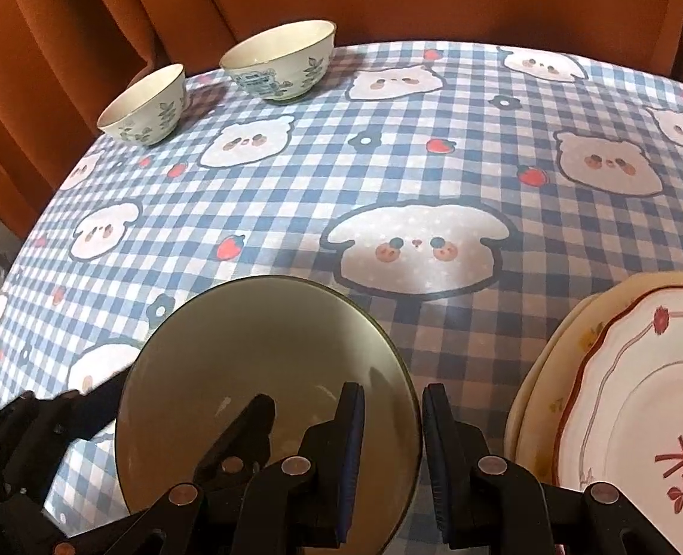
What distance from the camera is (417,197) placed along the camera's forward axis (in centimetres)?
25.2

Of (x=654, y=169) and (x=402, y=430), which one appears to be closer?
(x=402, y=430)

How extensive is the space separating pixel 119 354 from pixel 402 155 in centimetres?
27.0

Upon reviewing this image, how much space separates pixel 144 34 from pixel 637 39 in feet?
2.17

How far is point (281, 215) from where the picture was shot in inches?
10.71

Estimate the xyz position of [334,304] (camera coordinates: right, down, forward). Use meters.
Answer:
(-0.003, 0.010, 0.139)

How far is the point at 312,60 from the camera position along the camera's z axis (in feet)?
1.02

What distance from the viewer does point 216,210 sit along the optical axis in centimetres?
29.5

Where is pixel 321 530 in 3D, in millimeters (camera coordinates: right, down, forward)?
(-6, 49, 60)

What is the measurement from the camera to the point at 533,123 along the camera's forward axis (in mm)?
277

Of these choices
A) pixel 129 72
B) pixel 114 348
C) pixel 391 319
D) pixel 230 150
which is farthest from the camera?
pixel 129 72

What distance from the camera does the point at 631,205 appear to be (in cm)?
21.0

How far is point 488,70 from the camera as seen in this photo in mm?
342

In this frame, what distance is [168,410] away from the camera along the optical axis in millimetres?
143

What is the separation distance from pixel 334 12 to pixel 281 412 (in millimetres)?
468

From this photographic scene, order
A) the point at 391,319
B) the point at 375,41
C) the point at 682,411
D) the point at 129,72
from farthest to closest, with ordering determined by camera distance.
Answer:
the point at 129,72
the point at 375,41
the point at 391,319
the point at 682,411

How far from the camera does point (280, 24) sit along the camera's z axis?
1.378 ft

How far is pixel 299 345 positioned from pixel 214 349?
3.9cm

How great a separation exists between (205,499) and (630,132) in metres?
0.41

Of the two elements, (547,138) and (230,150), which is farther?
(230,150)

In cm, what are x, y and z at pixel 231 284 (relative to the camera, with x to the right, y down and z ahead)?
(-4.6, 0.3, 15.1)

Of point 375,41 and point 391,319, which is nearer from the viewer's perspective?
point 391,319

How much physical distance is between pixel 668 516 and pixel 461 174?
0.841 feet
